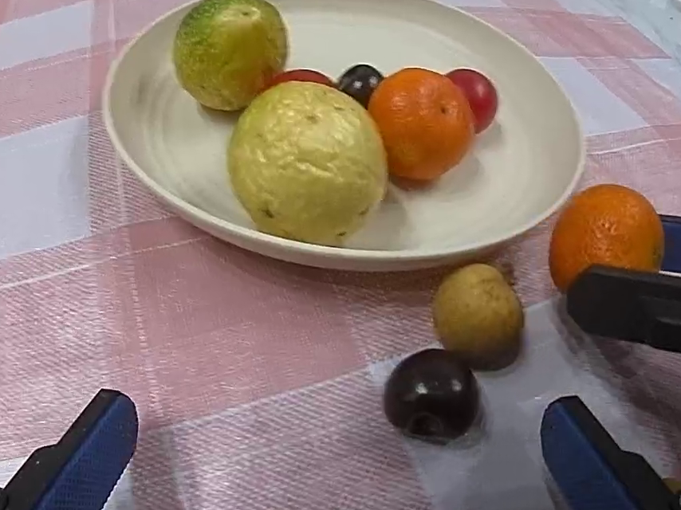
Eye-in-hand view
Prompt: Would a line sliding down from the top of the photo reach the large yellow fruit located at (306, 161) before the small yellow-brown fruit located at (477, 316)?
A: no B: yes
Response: B

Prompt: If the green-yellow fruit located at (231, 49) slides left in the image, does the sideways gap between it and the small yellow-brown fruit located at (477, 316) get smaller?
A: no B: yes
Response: A

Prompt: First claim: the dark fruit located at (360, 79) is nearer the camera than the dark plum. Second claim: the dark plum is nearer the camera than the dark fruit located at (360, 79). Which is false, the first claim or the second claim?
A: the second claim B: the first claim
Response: B

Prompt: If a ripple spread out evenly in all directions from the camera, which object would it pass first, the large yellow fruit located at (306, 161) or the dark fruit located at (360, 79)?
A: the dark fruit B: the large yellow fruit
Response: B

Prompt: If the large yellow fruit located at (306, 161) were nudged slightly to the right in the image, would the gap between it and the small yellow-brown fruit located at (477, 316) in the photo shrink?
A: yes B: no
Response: A

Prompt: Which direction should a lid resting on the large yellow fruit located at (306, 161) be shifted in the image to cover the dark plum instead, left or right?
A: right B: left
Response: A

